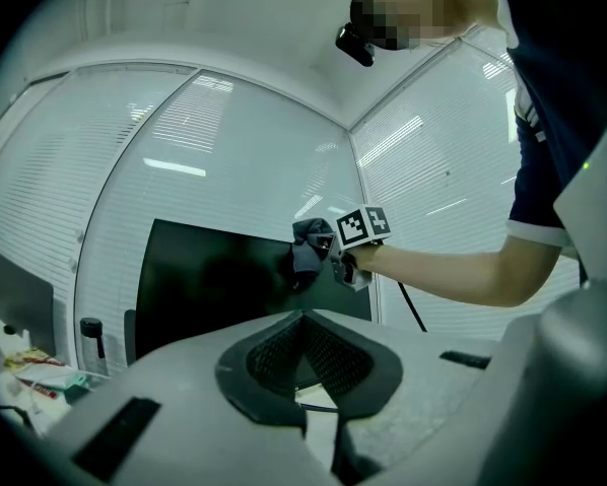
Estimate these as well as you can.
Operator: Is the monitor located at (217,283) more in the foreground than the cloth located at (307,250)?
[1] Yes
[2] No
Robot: [1]
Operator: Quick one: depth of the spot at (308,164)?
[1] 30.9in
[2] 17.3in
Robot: [1]
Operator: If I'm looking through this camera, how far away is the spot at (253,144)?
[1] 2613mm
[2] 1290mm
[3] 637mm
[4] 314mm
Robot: [3]
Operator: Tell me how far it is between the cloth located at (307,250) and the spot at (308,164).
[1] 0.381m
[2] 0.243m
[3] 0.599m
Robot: [3]
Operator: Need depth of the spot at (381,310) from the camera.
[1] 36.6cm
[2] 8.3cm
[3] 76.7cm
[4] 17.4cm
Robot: [3]
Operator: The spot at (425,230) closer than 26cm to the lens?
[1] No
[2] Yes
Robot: [1]
